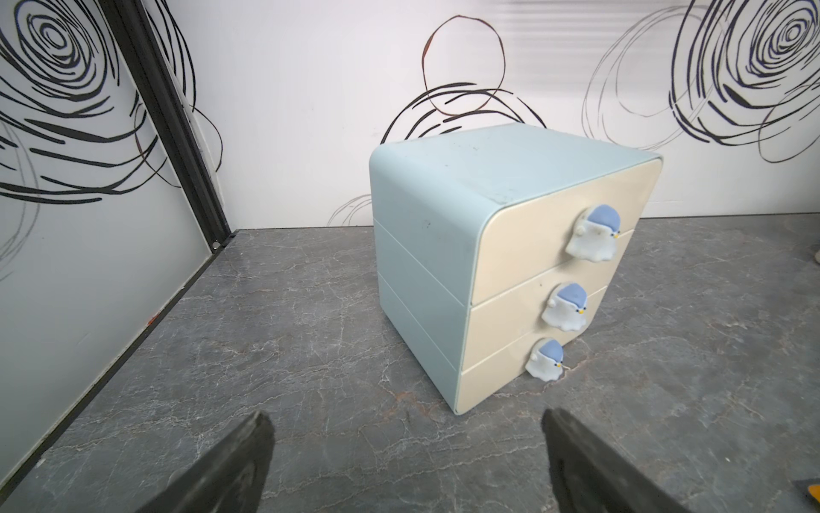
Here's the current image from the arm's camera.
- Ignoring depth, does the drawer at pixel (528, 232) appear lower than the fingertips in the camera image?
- No.
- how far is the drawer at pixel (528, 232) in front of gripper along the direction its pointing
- 8.1 cm.
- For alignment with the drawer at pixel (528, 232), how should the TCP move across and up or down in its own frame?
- Right: 6.5 cm, up: 3.0 cm.
